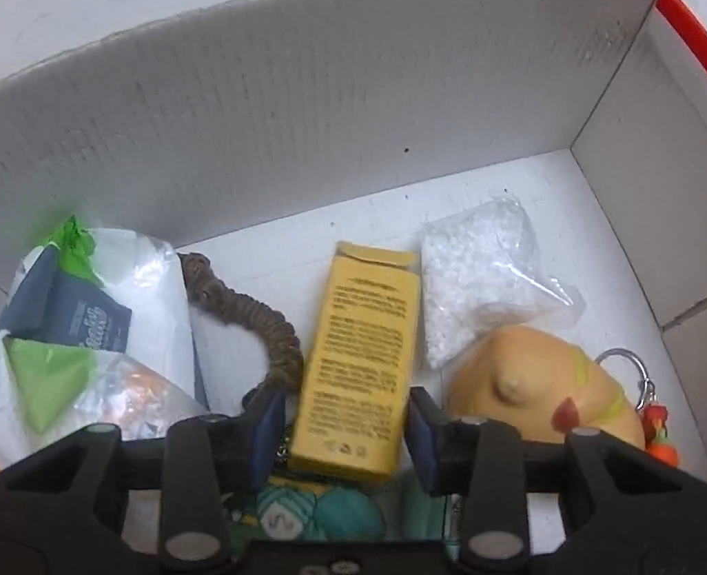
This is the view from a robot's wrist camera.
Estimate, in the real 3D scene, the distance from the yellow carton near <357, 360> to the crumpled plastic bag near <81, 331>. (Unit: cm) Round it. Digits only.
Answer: 8
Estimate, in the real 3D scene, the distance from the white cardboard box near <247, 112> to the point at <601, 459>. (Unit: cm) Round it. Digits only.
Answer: 13
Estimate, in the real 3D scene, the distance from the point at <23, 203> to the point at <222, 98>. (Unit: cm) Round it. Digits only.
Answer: 7
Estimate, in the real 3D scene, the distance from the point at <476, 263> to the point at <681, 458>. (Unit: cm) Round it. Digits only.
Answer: 13
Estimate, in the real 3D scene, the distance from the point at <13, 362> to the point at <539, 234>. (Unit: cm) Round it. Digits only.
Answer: 20
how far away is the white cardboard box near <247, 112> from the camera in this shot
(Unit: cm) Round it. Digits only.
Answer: 15
